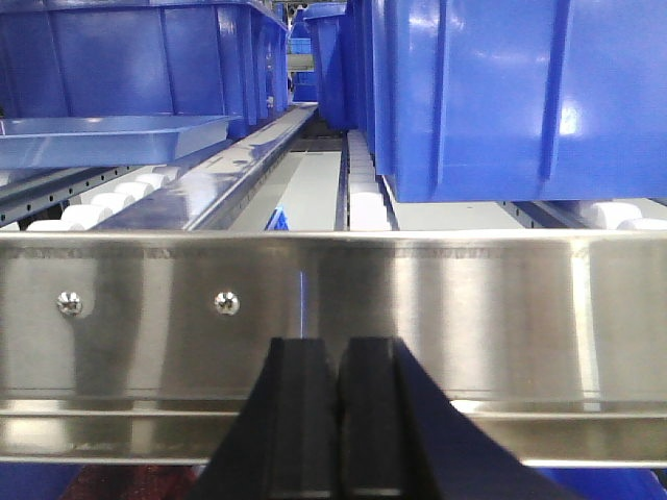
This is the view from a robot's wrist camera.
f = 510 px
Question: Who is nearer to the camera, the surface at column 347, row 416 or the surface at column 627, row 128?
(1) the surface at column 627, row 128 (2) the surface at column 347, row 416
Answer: 2

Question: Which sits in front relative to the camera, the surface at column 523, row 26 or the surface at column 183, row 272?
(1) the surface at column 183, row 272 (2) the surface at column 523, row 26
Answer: 1

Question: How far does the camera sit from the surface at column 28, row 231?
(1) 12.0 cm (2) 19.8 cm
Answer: 2

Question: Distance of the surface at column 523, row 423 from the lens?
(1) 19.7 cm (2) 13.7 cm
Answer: 1

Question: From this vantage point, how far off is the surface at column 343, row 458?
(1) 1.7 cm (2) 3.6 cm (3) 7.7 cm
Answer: 3

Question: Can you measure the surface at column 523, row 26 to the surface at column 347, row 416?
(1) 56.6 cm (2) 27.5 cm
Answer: 2

